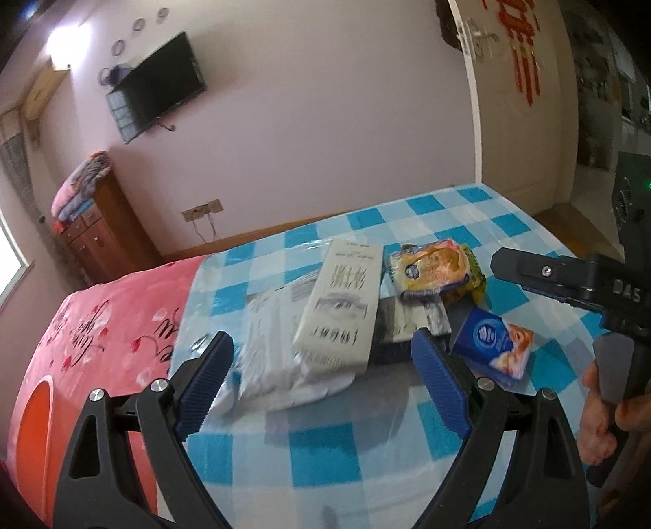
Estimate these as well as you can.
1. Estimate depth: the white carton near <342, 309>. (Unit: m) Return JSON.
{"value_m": 0.183}
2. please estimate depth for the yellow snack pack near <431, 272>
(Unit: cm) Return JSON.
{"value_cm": 21.9}
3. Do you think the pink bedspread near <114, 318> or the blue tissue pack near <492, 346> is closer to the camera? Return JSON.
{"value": "blue tissue pack"}
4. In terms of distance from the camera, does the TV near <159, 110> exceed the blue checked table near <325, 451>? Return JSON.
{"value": true}
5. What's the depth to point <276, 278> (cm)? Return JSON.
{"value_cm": 35.1}
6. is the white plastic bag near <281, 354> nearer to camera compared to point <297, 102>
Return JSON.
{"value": true}
